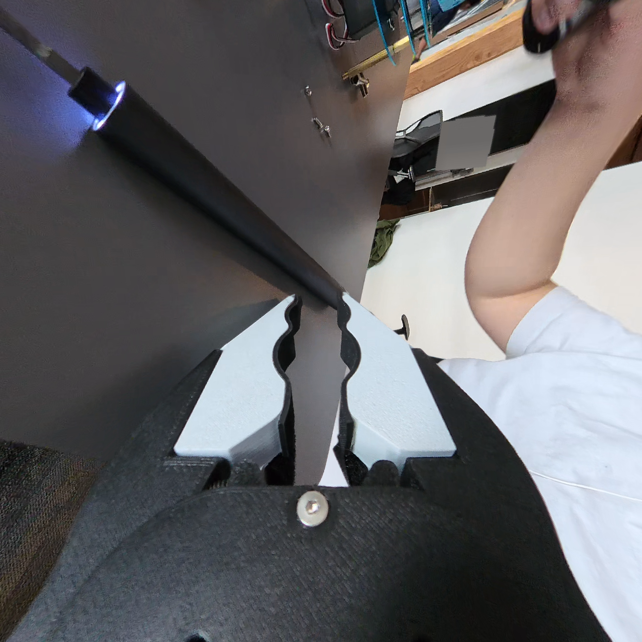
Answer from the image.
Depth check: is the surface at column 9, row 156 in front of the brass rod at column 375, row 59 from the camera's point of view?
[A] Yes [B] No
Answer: A
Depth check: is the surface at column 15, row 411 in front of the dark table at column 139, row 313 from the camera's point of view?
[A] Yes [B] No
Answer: A
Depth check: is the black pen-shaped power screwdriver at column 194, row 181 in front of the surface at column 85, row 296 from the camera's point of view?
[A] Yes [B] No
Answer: B
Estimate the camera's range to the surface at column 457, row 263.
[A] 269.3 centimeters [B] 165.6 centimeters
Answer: A
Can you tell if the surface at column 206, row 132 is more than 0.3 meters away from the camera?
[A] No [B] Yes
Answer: A
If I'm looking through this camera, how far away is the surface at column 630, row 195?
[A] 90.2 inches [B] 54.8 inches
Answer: A
